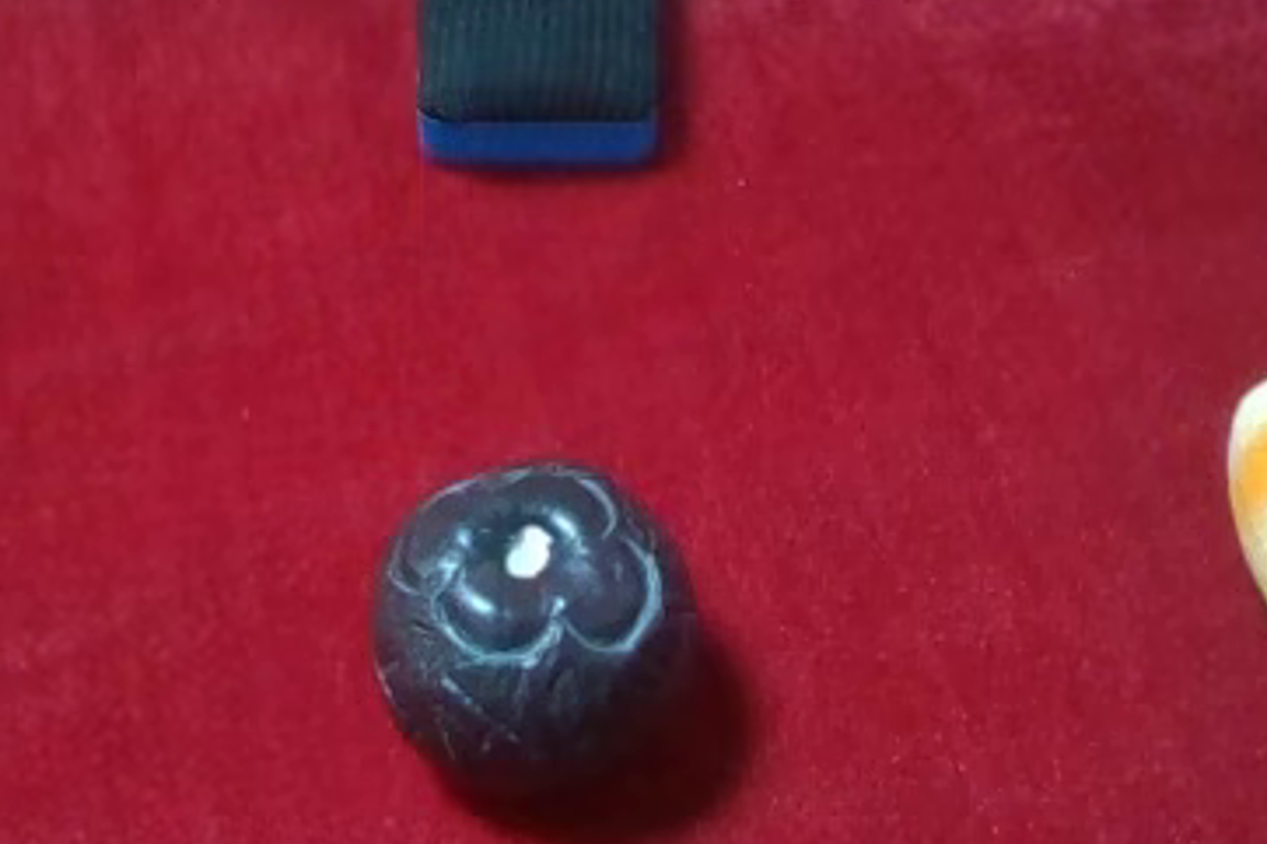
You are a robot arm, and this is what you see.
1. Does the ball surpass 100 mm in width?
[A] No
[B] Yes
A
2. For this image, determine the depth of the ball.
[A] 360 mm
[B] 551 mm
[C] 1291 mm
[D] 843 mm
A
